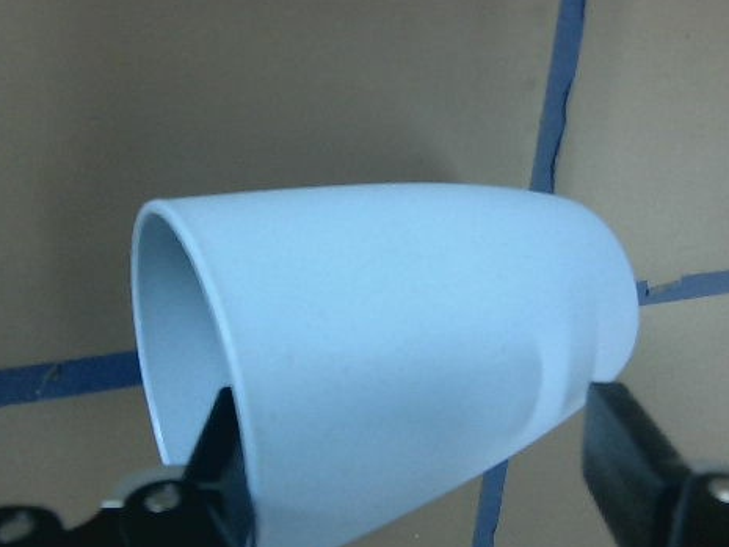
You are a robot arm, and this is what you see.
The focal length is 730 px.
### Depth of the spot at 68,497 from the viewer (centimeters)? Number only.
19.6

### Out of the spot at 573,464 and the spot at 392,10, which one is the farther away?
spot at 573,464

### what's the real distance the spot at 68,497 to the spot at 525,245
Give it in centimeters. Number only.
13.5

